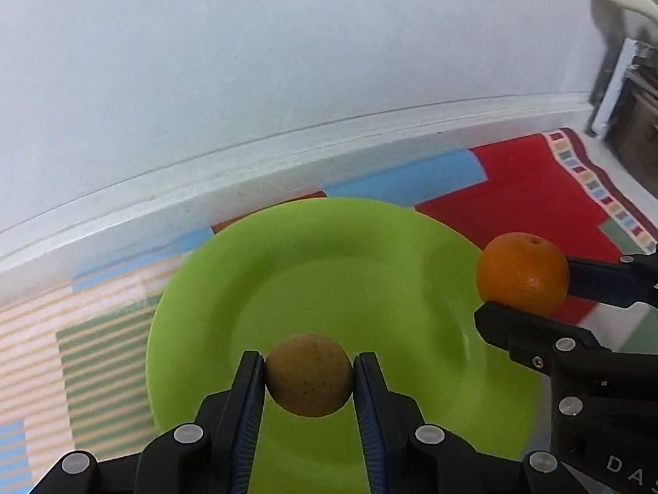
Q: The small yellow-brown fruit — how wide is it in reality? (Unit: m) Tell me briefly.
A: Just about 0.025 metres.
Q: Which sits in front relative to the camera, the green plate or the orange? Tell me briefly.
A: That would be the orange.
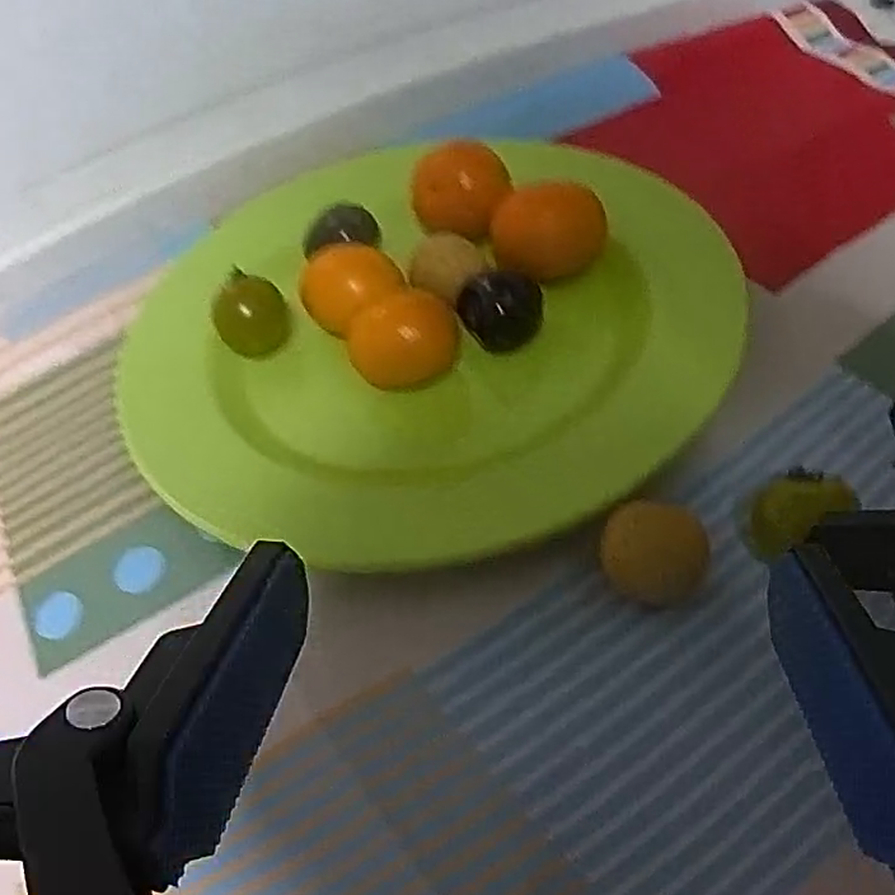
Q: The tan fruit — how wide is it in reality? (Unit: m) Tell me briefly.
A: Just about 0.028 metres.
